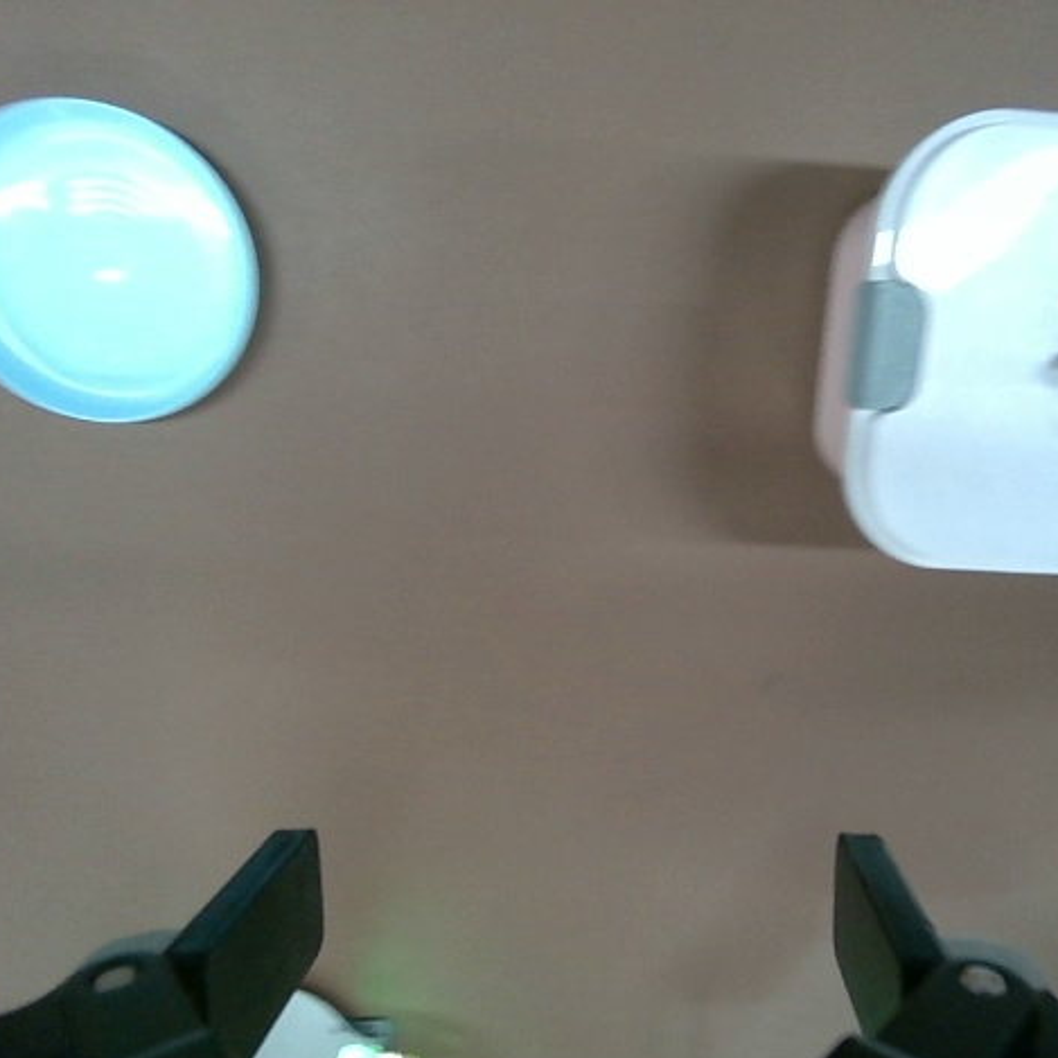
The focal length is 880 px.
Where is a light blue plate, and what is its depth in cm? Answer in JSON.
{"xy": [86, 249], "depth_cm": 52.5}
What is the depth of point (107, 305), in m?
0.536
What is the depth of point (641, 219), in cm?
56.2
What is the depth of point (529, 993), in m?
0.718
